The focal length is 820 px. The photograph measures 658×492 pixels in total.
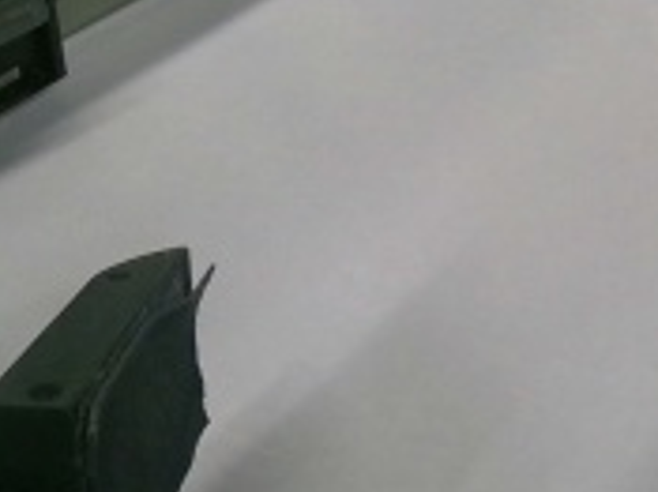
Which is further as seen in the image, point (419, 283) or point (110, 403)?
point (419, 283)

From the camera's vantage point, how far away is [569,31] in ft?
0.672

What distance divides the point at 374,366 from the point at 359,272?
0.75 inches

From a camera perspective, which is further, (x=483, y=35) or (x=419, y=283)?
(x=483, y=35)

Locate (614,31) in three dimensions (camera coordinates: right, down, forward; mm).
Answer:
(74, -55, 209)

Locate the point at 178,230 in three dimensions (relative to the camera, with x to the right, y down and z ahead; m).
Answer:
(-0.027, -0.003, 0.147)

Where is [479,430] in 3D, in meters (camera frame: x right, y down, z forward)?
(0.026, 0.031, 0.136)

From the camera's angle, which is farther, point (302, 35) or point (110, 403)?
point (302, 35)

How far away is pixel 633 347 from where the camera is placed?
0.501 ft

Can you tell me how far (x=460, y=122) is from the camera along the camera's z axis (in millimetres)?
178

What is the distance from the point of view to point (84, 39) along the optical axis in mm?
170

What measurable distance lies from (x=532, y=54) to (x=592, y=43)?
0.063 ft

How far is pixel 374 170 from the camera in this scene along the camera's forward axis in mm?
165

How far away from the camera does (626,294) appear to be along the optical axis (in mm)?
160

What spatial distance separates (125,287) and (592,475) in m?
0.089

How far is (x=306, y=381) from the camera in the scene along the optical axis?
135mm

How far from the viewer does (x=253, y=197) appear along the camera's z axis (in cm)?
15.5

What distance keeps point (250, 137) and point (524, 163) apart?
59 mm

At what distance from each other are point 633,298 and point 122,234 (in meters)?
0.099

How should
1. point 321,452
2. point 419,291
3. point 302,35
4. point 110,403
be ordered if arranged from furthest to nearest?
point 302,35
point 419,291
point 321,452
point 110,403

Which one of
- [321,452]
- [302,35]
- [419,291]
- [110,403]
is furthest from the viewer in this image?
[302,35]

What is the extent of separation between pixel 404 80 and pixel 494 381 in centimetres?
7.3

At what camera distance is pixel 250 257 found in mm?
147
